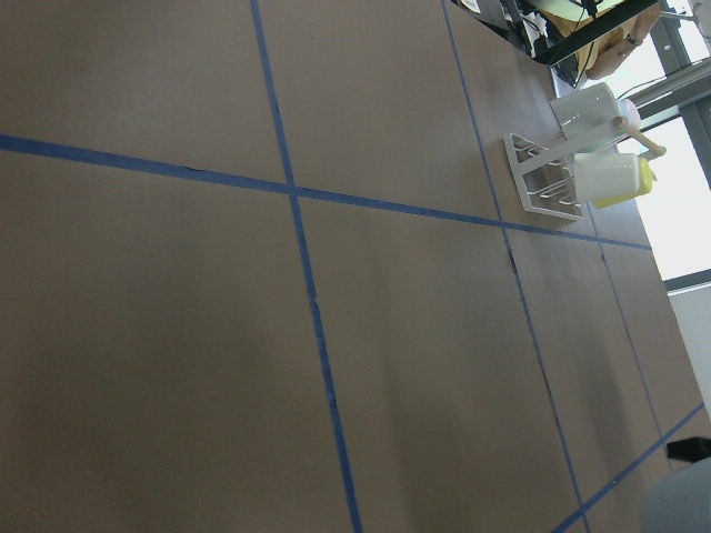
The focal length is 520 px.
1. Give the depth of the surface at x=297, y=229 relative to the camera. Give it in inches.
18.1 in
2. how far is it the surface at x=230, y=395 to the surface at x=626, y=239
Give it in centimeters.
109.6 cm
